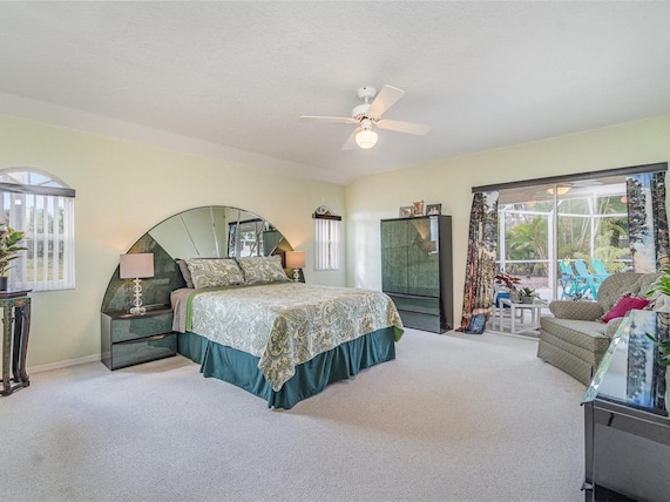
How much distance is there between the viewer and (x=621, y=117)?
3.87 m

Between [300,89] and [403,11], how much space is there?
1.19m

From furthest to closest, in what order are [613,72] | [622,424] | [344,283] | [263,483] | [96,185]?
[344,283], [96,185], [613,72], [263,483], [622,424]

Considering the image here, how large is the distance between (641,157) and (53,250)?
6579 millimetres

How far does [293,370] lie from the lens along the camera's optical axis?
8.83 feet

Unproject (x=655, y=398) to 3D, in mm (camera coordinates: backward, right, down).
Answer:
(-1171, 1080, 497)

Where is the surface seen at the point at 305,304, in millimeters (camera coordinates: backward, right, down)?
(-3044, -269, 483)

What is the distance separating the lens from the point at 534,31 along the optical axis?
7.39ft

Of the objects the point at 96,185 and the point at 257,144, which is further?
the point at 257,144

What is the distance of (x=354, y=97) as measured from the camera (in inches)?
124

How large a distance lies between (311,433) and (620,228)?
14.3 ft

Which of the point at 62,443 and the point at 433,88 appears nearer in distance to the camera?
the point at 62,443

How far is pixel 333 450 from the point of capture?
2.13 m

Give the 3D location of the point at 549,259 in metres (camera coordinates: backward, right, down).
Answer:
(-4.80, 2.99, 0.12)

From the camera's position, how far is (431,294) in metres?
5.21

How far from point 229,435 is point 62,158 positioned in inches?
132

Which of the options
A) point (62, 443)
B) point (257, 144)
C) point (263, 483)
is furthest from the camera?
point (257, 144)

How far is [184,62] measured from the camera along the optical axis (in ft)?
8.35

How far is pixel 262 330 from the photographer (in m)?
2.78

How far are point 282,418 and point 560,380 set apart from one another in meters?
2.59

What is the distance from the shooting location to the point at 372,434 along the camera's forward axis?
2.31 m

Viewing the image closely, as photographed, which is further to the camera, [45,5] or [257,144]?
[257,144]

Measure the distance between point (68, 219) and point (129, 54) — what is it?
6.92 ft
